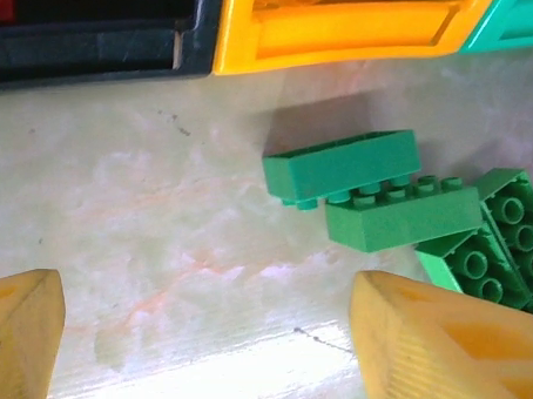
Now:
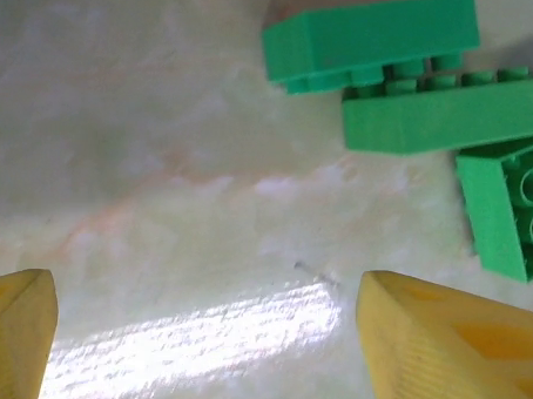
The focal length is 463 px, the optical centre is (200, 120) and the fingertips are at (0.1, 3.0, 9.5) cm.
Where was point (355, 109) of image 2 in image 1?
[333, 212]
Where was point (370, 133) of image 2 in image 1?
[345, 231]
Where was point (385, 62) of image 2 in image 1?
[350, 188]
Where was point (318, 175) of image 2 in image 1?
[309, 260]
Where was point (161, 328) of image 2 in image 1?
[196, 381]
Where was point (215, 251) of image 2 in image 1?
[234, 321]
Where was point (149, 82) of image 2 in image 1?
[182, 201]
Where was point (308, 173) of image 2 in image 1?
[301, 259]
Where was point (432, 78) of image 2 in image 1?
[387, 193]
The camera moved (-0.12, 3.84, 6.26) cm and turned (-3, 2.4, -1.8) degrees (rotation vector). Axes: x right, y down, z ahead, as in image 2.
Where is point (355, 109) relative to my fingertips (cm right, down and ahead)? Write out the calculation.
Same point in image 1: (333, 212)
Lens distortion: small
With the camera's turn undone = (333, 212) rotated by (3, -2.4, 1.8) degrees = (309, 190)
Disparity in y = 190 - 109 = 81 px
Pixels from centre = 190 - 120 = 70 px
Depth = (focal length × move down - pixels from centre × move ahead) / disparity = (463 × 3.84 - 70 × 6.26) / 81 = (1777.92 - 438.2) / 81 = 1339.72 / 81 = 16.5 cm
Right of the camera = (x - centre x) × depth / focal length = (355 - 200) × 16.5 / 463 = 5.5 cm
Down from the camera = (y - centre y) × depth / focal length = (109 - 120) × 16.5 / 463 = -0.4 cm
Offset = (right, down, depth) - fingertips = (5.5, -0.4, 16.5) - (0.1, 3.0, 9.5) = (5.4, -3.4, 7.0) cm
Would closing now pinch that exact spot? no
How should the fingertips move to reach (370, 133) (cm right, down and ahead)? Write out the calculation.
Same point in image 1: (345, 231)
Lens distortion: small
With the camera's turn undone = (345, 231) rotated by (3, -2.4, 1.8) degrees = (319, 209)
Disparity in y = 209 - 133 = 76 px
Pixels from centre = 209 - 120 = 89 px
Depth = (focal length × move down - pixels from centre × move ahead) / disparity = (463 × 3.84 - 89 × 6.26) / 76 = (1777.92 - 557.14) / 76 = 1220.78 / 76 = 16.1 cm
Right of the camera = (x - centre x) × depth / focal length = (370 - 200) × 16.1 / 463 = 5.9 cm
Down from the camera = (y - centre y) × depth / focal length = (133 - 120) × 16.1 / 463 = 0.5 cm
Offset = (right, down, depth) - fingertips = (5.9, 0.5, 16.1) - (0.1, 3.0, 9.5) = (5.8, -2.5, 6.6) cm
Would closing now pinch that exact spot? no
